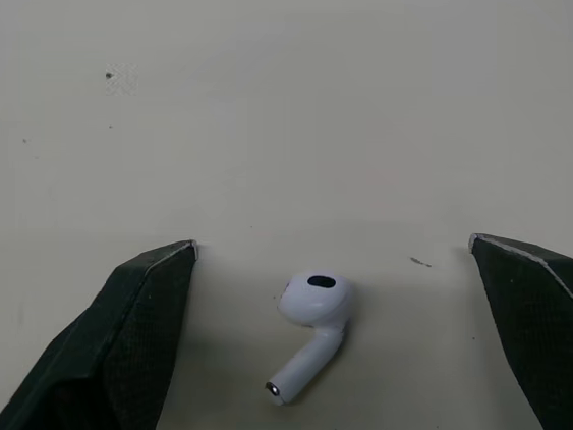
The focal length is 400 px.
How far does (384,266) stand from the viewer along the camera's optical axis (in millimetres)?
102

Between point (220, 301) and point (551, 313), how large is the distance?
7.0 cm

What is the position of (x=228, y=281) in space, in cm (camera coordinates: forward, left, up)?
(10.0, 1.4, -1.7)

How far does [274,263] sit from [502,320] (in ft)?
0.18

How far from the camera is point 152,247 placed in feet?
0.34

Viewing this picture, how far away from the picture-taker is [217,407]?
8.7 centimetres

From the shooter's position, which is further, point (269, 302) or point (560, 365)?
point (269, 302)

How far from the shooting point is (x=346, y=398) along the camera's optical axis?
0.287ft

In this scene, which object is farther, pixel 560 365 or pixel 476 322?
pixel 476 322

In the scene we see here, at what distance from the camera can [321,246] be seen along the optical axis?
103 millimetres

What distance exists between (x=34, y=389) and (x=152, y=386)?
20 millimetres

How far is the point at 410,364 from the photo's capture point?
91mm

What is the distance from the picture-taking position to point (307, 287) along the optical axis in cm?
9.2

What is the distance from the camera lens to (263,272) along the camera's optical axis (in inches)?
3.95

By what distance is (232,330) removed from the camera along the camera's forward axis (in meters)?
0.09

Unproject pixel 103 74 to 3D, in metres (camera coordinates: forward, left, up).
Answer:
(0.135, 0.061, 0.047)

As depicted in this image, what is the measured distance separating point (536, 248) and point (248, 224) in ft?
0.22

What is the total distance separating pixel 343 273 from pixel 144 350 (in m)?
0.05

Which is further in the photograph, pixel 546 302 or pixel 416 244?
pixel 416 244

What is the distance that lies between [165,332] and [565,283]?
0.07m

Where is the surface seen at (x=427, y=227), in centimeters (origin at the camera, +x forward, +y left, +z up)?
(10.7, -3.9, -0.4)
